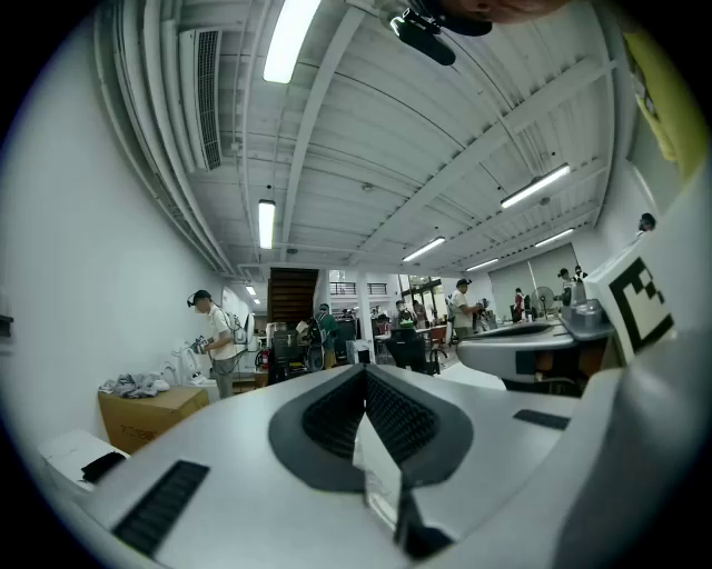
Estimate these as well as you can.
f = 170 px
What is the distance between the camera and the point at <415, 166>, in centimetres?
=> 175.0 cm
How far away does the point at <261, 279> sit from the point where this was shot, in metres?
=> 4.496 m
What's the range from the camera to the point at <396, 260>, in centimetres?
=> 458.3 cm
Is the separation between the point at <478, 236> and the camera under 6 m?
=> yes
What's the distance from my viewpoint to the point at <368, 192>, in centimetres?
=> 218.0 cm
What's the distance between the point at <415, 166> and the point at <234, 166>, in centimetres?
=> 210.0 cm
